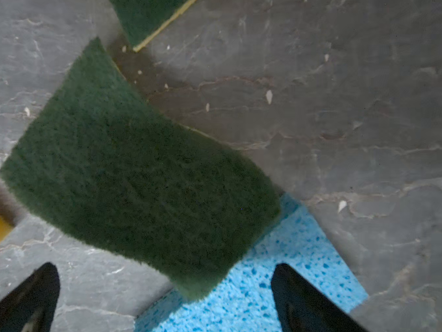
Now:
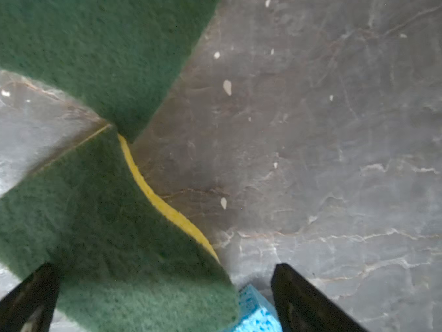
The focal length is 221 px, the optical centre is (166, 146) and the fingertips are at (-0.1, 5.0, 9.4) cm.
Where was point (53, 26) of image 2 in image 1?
out of view
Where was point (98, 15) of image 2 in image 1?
out of view
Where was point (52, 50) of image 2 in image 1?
out of view
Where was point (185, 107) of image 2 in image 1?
out of view
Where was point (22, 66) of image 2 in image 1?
out of view
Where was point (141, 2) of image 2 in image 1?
out of view
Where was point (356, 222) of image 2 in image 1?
[400, 133]
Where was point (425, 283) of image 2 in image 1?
out of view
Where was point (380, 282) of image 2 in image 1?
[416, 204]
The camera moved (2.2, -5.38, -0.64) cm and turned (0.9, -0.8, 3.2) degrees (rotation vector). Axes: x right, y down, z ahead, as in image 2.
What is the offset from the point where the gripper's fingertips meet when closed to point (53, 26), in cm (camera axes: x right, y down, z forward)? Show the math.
In image 1: out of view, so can't triangulate
Depth: about 7.5 cm
Right of the camera: about -3.8 cm
Down from the camera: about -3.8 cm
From the fingertips = (right, down, depth) - fingertips = (-3.8, -3.8, 7.5) - (-0.1, 5.0, 9.4) = (-3.7, -8.8, -1.9) cm
Between the fingers? no
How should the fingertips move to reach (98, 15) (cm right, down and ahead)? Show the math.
In image 1: out of view, so can't triangulate
Depth: about 7.5 cm
Right of the camera: about -2.3 cm
Down from the camera: about -4.2 cm
From the fingertips = (right, down, depth) - fingertips = (-2.3, -4.2, 7.5) - (-0.1, 5.0, 9.4) = (-2.2, -9.2, -1.9) cm
Between the fingers? no
